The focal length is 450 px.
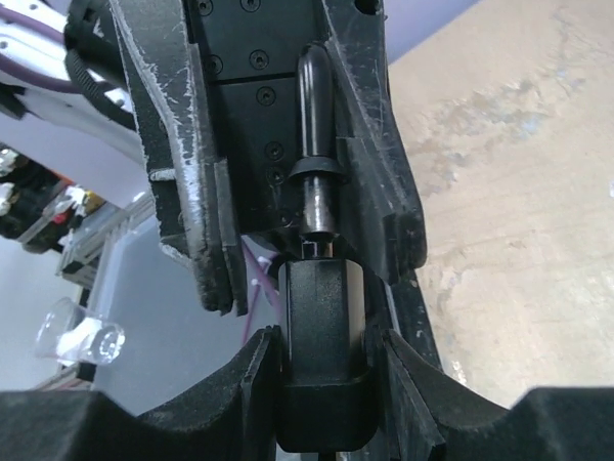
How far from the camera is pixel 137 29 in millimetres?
116

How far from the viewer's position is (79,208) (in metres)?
1.300

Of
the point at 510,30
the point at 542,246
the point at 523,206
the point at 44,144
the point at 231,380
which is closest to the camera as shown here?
the point at 231,380

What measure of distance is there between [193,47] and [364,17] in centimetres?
4.6

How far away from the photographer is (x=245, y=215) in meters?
0.150

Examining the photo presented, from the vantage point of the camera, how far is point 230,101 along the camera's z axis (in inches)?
5.66

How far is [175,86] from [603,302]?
31.7 cm

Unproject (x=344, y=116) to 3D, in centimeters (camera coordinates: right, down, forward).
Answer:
(0.9, -2.8, 10.9)

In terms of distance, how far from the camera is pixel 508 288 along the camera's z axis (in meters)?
0.347

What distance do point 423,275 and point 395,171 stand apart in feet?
1.110

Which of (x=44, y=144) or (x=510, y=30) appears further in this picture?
(x=44, y=144)

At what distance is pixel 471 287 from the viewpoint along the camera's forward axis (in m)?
0.369

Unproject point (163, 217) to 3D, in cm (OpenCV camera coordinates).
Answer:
(-4.6, -0.4, 14.5)

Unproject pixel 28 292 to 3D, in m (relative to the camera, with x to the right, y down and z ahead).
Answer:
(-1.559, 0.348, 2.567)

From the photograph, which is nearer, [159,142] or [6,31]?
[159,142]

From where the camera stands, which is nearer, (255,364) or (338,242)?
(255,364)

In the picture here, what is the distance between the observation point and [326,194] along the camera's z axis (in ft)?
0.370

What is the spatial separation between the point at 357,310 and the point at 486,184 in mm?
336

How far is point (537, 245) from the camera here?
0.348 meters

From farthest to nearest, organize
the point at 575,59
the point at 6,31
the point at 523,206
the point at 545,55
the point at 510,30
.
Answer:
the point at 510,30 > the point at 545,55 > the point at 575,59 > the point at 523,206 > the point at 6,31

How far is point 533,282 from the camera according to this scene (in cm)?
33.5

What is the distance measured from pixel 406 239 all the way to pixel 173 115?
5.6cm

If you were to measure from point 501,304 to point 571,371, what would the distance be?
0.232ft
